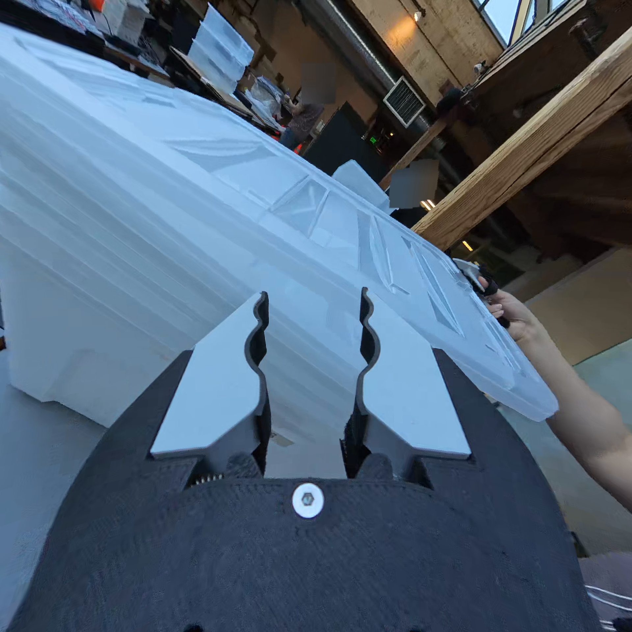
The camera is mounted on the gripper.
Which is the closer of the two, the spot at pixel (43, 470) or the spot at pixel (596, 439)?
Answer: spot at pixel (43, 470)
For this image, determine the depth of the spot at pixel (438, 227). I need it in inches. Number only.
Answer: 53.3
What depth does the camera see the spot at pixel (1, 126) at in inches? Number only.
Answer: 5.6
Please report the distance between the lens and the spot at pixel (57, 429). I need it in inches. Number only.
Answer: 15.5
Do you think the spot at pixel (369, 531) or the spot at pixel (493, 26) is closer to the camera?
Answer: spot at pixel (369, 531)
